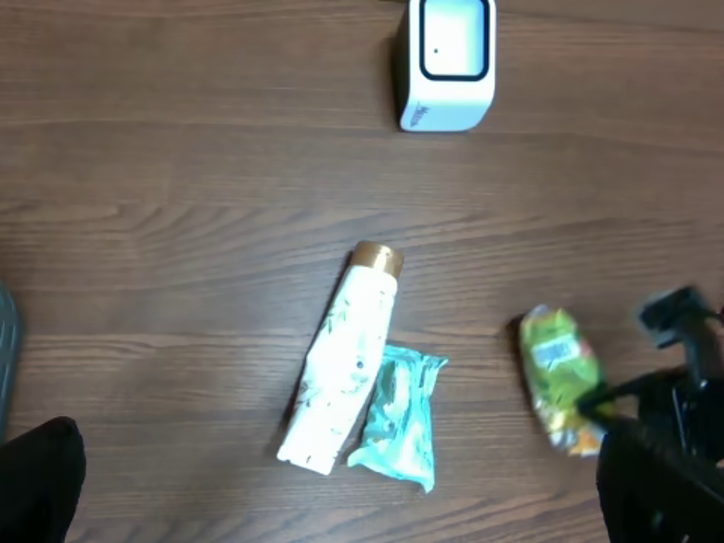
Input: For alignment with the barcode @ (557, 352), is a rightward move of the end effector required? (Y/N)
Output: Y
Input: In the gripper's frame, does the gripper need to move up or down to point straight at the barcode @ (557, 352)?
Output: It's down in the gripper's frame.
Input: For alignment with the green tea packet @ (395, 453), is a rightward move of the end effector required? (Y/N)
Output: Y
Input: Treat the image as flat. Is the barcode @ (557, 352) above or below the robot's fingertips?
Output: The barcode @ (557, 352) appears above the robot's fingertips in the image.
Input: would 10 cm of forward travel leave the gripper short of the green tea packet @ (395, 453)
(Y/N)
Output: Y
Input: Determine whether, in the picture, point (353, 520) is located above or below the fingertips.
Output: In the picture, point (353, 520) is below the fingertips.
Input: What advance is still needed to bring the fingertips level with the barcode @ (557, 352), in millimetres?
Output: Looks like 298 mm.
